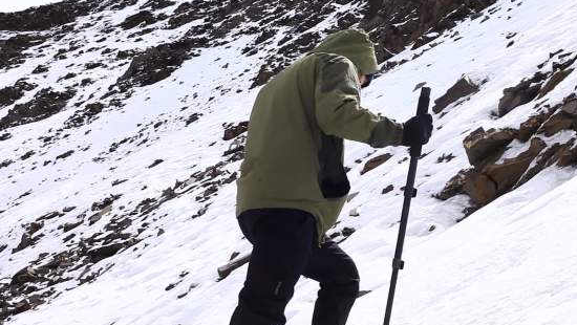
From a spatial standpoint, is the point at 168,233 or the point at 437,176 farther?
the point at 168,233

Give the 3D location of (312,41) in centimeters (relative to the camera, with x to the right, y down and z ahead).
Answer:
(119, -609, 3010)

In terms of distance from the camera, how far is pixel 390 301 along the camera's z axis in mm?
3187

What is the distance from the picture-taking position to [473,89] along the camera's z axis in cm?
1137

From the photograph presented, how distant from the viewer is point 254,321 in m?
2.67

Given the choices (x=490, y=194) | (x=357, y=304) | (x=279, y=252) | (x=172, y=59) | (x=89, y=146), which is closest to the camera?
(x=279, y=252)

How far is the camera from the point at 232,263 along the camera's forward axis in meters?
8.63

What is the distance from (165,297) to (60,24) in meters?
60.0

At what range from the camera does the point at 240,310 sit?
2709 millimetres

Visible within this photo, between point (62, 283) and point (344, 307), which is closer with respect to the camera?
point (344, 307)

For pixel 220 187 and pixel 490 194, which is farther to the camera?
pixel 220 187

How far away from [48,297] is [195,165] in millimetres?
7309

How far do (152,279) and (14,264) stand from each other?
294 inches

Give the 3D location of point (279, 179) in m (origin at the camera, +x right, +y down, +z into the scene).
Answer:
(-0.04, 0.08, 2.69)

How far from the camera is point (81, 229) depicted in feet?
54.7

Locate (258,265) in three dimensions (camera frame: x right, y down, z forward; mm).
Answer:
(-133, 461, 2665)

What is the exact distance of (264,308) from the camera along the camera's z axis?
105 inches

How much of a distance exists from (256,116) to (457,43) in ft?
47.4

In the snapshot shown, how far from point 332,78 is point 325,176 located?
462 mm

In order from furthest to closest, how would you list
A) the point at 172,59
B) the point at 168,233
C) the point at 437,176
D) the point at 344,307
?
the point at 172,59, the point at 168,233, the point at 437,176, the point at 344,307

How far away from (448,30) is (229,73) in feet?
49.5

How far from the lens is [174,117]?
90.7 ft

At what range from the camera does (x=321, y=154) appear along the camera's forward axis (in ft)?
9.21
